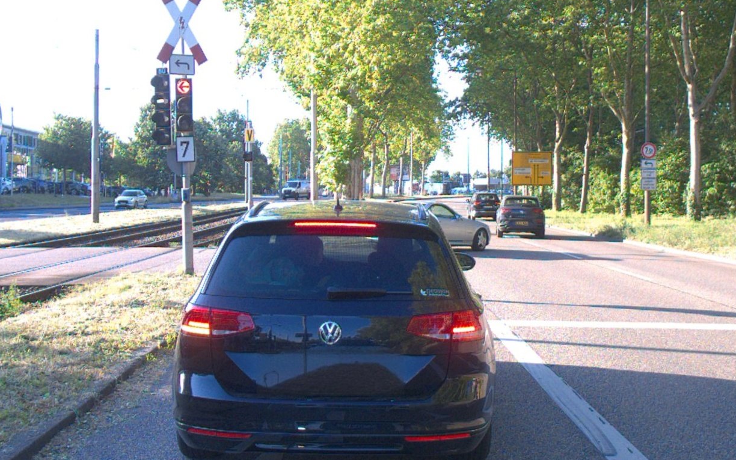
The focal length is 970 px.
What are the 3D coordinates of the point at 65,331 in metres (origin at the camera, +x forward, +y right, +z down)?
(9.49, -2.93, 0.93)

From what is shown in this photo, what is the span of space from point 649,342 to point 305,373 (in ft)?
21.2

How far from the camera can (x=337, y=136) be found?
4126cm

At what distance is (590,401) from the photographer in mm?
7327

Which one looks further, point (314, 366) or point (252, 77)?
point (252, 77)

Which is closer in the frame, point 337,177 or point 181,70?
point 181,70

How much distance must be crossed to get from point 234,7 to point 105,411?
58.1 metres

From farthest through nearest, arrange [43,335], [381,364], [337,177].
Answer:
[337,177] > [43,335] > [381,364]

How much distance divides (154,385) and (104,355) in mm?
765

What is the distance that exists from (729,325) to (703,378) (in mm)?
3699

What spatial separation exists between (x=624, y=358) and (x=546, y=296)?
5612 millimetres

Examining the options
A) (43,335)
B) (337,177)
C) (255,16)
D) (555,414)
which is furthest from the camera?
(255,16)

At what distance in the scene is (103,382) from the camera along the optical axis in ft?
24.2

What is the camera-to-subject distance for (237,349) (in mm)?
4805

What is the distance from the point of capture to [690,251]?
27494mm

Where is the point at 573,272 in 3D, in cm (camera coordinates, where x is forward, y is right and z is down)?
(1961, 415, 81)

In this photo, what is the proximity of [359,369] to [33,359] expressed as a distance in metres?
4.17

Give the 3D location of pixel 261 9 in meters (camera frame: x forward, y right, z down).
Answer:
(52.06, -5.75, -11.30)

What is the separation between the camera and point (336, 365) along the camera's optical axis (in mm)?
4757

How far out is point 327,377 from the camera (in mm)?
4734

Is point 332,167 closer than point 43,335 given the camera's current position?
No

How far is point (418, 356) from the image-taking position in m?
4.76

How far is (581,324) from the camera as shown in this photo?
37.8 feet
